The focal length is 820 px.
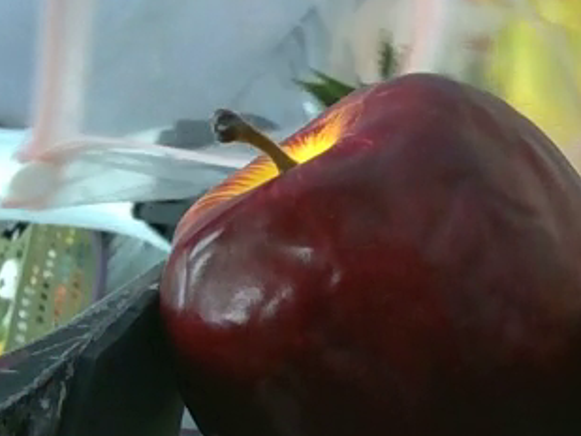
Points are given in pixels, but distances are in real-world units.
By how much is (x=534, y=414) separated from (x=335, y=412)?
0.027 metres

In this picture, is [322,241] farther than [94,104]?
No

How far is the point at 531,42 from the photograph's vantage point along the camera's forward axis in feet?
1.000

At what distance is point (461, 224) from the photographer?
4.13 inches

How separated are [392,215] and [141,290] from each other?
0.044 meters

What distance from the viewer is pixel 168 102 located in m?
0.311

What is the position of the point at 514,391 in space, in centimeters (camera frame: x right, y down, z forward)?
(3.0, 2.3, 10.6)

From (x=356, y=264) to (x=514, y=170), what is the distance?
0.028 meters

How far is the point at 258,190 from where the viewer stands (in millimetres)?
115

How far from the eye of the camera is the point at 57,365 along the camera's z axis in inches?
3.93

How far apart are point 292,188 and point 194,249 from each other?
1.7cm

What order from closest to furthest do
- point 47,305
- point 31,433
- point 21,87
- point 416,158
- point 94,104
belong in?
point 31,433 → point 416,158 → point 94,104 → point 21,87 → point 47,305

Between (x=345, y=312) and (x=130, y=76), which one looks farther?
(x=130, y=76)

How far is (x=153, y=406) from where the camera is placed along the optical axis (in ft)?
0.406

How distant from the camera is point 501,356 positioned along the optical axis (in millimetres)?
105

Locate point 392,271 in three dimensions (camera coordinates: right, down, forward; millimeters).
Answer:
(13, 7, 103)

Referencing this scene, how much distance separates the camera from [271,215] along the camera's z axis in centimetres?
11.0

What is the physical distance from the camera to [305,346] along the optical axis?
10.5 centimetres

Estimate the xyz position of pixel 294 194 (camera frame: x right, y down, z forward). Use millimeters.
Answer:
(1, -3, 110)

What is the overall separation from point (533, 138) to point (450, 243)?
0.028 meters

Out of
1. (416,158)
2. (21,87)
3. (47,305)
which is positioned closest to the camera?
(416,158)

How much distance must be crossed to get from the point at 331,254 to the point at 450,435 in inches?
1.12

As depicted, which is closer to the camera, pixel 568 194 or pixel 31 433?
pixel 31 433
